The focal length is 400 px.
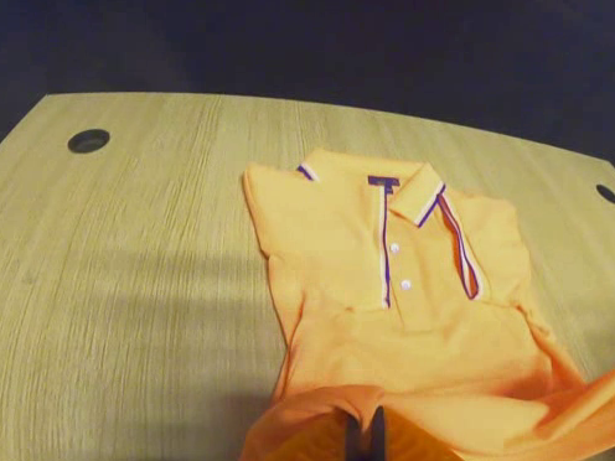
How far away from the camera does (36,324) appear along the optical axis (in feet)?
0.900

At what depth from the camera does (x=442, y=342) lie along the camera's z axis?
31.2cm

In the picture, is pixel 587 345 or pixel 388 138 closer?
pixel 587 345

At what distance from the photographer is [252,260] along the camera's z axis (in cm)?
35.7

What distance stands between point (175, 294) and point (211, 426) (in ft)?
0.423

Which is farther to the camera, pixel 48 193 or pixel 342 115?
pixel 342 115

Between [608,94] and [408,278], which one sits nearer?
[408,278]

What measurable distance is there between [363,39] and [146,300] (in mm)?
465

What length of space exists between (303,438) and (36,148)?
0.535 meters

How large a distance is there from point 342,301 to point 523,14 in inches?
20.18

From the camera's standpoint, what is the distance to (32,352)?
255mm

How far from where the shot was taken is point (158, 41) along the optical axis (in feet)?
1.563

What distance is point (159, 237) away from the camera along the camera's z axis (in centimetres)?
36.3

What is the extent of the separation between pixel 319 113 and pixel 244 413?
477mm

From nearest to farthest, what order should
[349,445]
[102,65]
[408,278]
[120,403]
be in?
[349,445] < [120,403] < [408,278] < [102,65]

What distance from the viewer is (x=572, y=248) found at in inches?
17.05

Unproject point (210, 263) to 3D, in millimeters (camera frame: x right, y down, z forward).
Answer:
(-88, 33, 349)

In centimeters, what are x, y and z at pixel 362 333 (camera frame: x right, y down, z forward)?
(4.4, 9.6, 31.0)

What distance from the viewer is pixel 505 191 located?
1.659 feet

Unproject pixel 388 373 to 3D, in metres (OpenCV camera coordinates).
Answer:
(0.061, 0.127, 0.287)

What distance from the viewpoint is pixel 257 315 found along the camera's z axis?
31.6 centimetres

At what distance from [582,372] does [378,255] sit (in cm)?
24.4

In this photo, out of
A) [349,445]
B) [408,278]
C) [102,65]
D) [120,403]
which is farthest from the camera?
[102,65]
